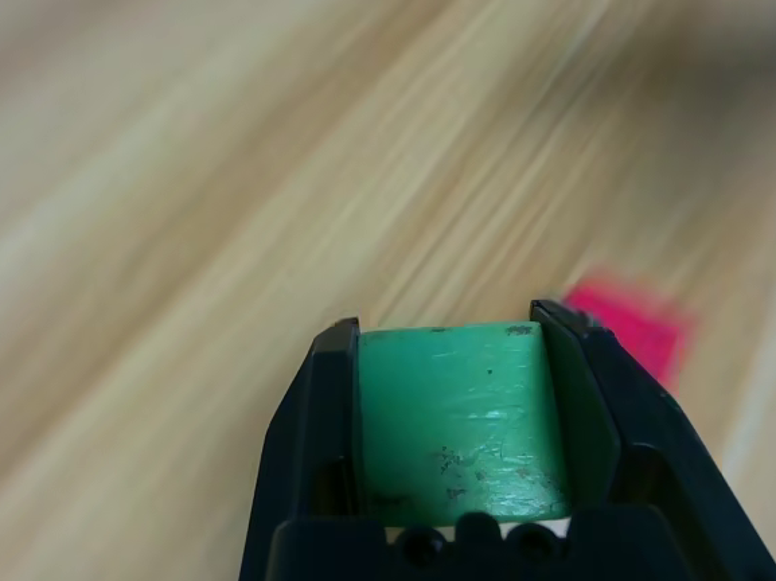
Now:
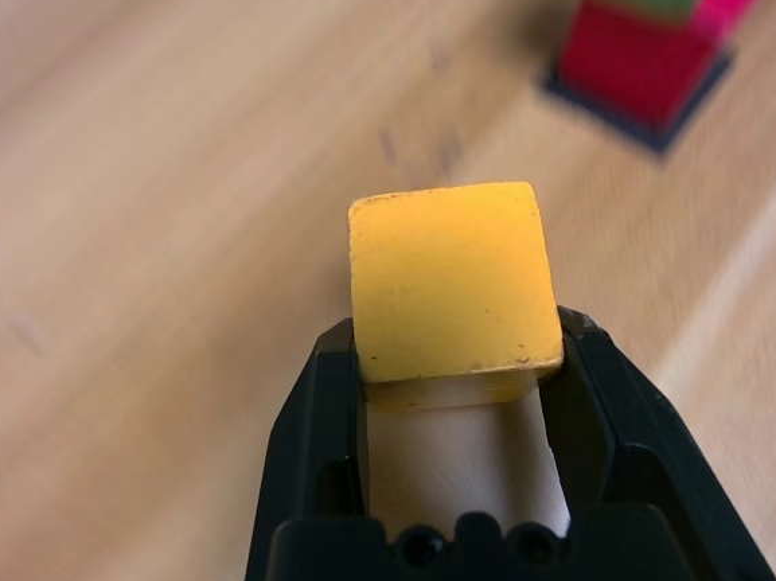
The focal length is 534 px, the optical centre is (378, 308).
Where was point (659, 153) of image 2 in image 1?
hidden
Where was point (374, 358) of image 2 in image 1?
moved
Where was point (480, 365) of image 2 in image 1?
moved
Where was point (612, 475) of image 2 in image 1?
on the gripper
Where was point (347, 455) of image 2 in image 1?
on the gripper
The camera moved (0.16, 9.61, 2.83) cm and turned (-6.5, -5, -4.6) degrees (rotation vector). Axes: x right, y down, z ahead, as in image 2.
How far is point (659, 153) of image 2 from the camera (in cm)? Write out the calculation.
In image 1: hidden, so can't triangulate
Depth by eye ~ 16.8 cm
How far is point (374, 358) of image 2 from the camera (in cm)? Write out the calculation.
In image 1: it moved, so can't triangulate
Depth by eye ~ 10.5 cm
